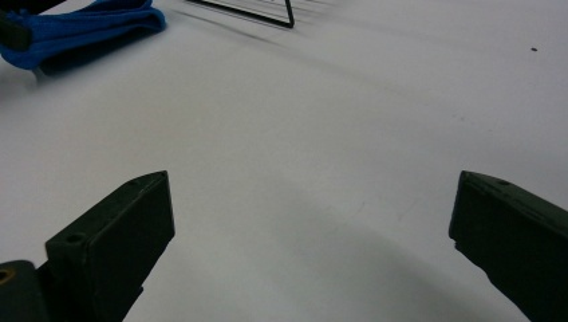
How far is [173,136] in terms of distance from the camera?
0.708 ft

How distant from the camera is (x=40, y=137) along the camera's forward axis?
25.5 centimetres

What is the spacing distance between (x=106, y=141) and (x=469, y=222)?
245mm

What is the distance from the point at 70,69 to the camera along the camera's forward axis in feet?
1.08

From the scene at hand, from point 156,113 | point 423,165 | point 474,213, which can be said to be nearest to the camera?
point 474,213

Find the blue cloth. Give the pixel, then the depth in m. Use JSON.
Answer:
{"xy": [79, 27], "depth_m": 0.299}

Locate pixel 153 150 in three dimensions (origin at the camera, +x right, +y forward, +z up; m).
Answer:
(-0.094, 0.210, 0.007)

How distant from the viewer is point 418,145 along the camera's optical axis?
0.16 meters

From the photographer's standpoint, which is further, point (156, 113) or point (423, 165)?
point (156, 113)

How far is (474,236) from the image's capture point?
0.264 ft

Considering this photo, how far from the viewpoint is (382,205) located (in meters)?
0.15

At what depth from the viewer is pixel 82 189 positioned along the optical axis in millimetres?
202

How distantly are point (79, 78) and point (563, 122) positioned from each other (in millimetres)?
403

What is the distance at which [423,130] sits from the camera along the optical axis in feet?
0.55

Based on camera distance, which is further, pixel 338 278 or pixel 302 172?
pixel 302 172

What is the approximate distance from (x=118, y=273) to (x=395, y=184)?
0.425ft

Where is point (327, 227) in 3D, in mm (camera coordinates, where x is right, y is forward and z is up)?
(22, 145, -33)

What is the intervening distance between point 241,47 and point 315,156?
0.15 metres
